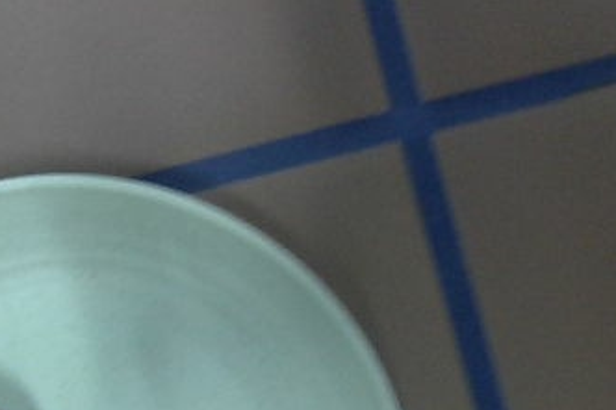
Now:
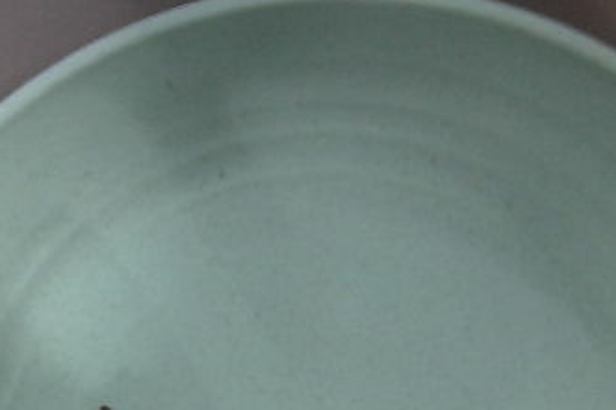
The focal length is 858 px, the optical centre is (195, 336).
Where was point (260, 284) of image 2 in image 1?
[92, 350]
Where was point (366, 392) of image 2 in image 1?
out of view
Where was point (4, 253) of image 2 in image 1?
out of view
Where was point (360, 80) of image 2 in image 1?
[191, 252]
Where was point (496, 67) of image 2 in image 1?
[267, 277]
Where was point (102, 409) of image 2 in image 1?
out of view
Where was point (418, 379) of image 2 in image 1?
out of view
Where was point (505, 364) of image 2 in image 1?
out of view
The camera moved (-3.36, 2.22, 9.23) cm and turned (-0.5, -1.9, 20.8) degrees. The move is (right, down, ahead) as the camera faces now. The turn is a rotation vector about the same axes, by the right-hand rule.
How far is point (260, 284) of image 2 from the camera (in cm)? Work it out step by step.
Match in image 1: (92, 350)
Lens distortion: small
Without the rotation = (92, 350) rotated by (0.5, 1.9, -20.8) degrees = (130, 373)
Parallax in x = 130 - 260 = -130 px
Pixels from centre = 130 - 195 = -65 px
Depth = (focal length × move right - pixels from centre × move ahead) / parallax = (858 × (-3.36) - (-65) × 9.23) / (-130) = (-2882.88 - (-599.95)) / (-130) = -2282.93 / (-130) = 17.6 cm
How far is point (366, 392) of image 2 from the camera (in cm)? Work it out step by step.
Match in image 1: out of view, so can't triangulate
Depth ≈ 17.8 cm
